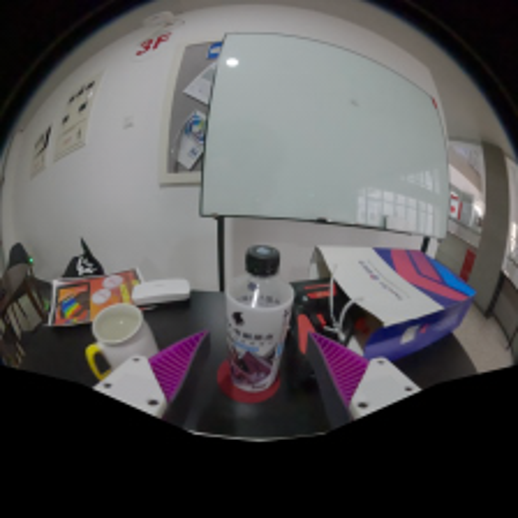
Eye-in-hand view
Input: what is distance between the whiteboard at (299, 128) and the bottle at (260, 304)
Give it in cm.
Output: 64.7
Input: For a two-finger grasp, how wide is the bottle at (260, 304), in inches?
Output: 2.2
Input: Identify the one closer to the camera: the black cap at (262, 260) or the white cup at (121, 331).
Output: black cap
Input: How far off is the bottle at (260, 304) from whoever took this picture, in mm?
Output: 165
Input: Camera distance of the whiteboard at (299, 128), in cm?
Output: 57.7
